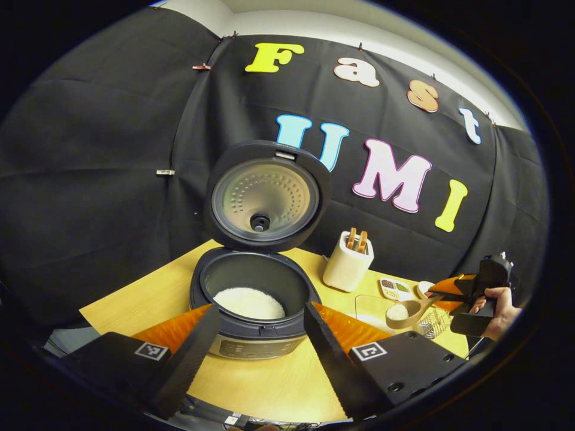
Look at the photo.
Judging by eye, pixel (132, 209) is six hundred forty-seven millimetres from the camera.
Pixel (211, 275) lies at roughly three hundred seventeen millimetres from the camera.
The vector from pixel (333, 140) to pixel (132, 209) has a length of nine hundred sixty millimetres.
In camera coordinates, pixel (271, 339) has a depth of two hundred two millimetres.
The z-distance from the camera to pixel (193, 224) is eight hundred ninety-six millimetres.
Pixel (399, 256) appears at a camera distance of seven hundred ninety-eight millimetres.
The camera sees pixel (341, 303) at a depth of five hundred eight millimetres.
